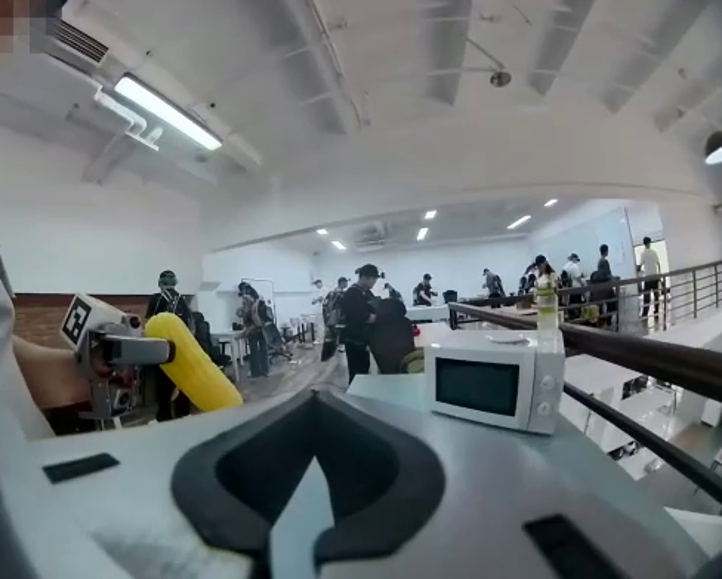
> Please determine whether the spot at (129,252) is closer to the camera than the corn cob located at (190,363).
No
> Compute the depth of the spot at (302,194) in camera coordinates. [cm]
Somewhere near 272.7 centimetres.
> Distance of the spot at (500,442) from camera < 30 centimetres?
No
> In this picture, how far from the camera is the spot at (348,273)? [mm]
Somewhere near 5887 millimetres.
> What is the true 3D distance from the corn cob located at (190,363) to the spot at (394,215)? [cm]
My estimate is 272.9 centimetres.
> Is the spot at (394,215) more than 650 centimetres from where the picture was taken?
No
